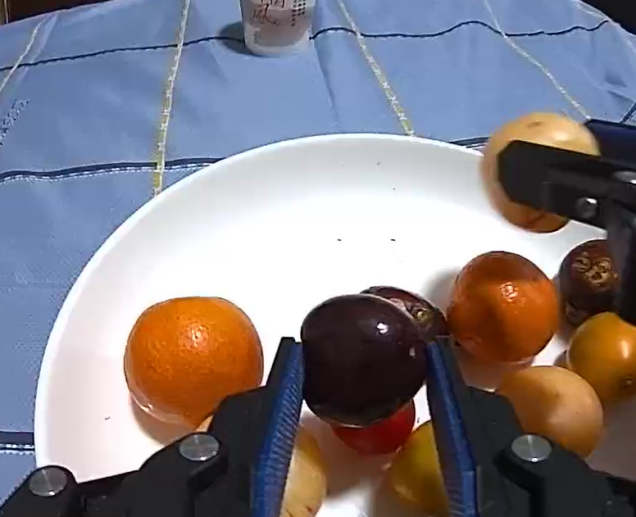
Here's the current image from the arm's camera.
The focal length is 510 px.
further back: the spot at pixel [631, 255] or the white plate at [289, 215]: The white plate at [289, 215].
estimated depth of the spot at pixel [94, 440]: 151 mm.
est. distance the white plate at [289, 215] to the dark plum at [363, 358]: 131 mm.
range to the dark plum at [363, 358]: 111 mm.
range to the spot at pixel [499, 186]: 145 mm.
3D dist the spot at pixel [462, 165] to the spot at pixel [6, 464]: 248 mm.
